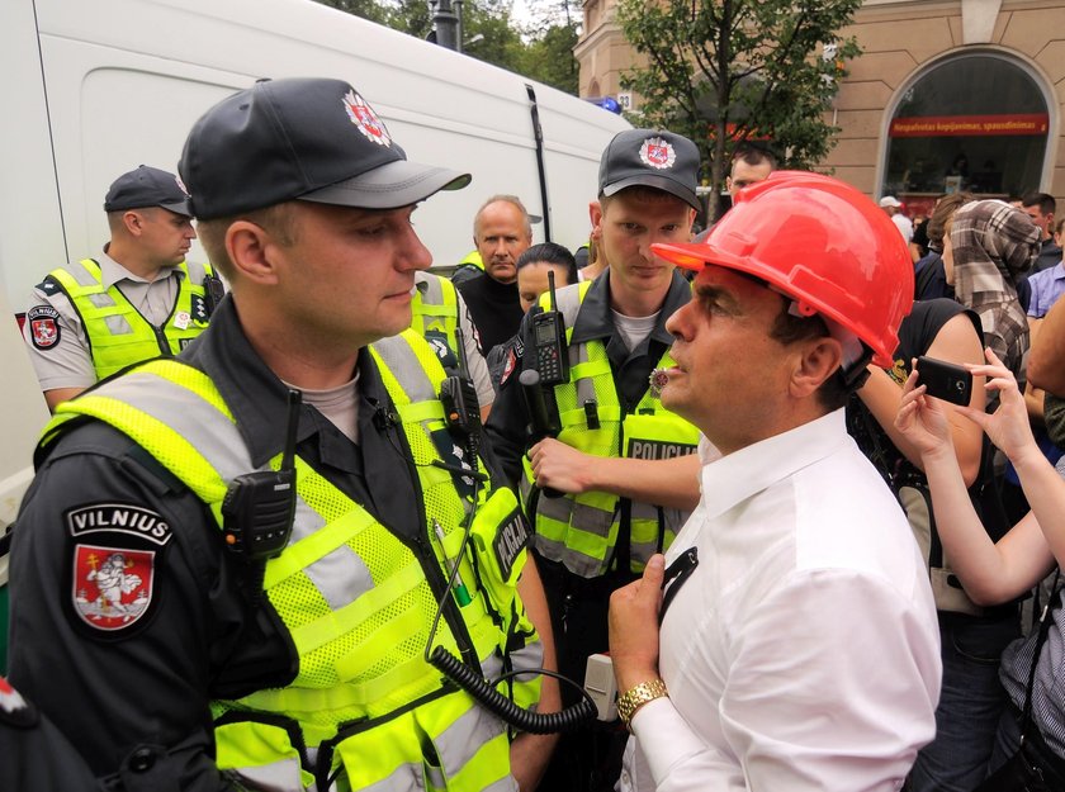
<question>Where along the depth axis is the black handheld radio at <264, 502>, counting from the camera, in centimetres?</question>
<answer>85.0 centimetres</answer>
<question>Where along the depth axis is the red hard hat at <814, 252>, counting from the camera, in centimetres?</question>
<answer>89.8 centimetres</answer>
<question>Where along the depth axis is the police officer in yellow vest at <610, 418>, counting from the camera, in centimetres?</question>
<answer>146.4 centimetres</answer>
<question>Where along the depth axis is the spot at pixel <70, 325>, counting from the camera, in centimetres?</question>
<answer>205.5 centimetres</answer>
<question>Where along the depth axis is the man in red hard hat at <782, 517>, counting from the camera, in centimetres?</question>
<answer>88.1 centimetres</answer>
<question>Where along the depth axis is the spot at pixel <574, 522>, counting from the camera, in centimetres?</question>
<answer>148.9 centimetres</answer>
